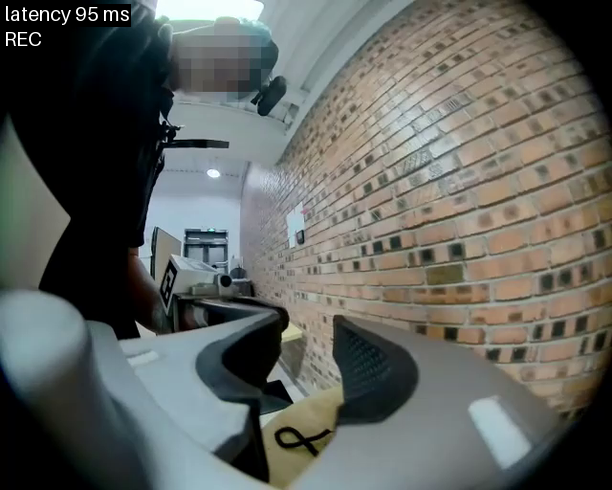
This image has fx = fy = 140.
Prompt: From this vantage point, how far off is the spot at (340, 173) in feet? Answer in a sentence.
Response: The estimated depth of the spot at (340, 173) from the camera is 2.3ft.

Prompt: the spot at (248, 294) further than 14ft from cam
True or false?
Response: False

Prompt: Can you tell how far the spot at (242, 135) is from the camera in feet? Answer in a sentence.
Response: The spot at (242, 135) appears at a camera distance of 4.0ft.

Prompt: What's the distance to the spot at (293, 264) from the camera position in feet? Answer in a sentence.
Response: The spot at (293, 264) appears at a camera distance of 3.9ft.

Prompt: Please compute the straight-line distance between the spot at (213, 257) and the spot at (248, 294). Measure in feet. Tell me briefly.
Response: Straight-line distance, the spot at (213, 257) to the spot at (248, 294): 12.4ft.

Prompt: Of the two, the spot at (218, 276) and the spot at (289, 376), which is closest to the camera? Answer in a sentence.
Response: Of the spot at (218, 276) and the spot at (289, 376), the shallower in depth is the spot at (218, 276).

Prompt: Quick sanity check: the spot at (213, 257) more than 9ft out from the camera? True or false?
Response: True

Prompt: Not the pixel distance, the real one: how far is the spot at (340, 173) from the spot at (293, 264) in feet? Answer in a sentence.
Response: The distance from the spot at (340, 173) to the spot at (293, 264) is 2.6ft.

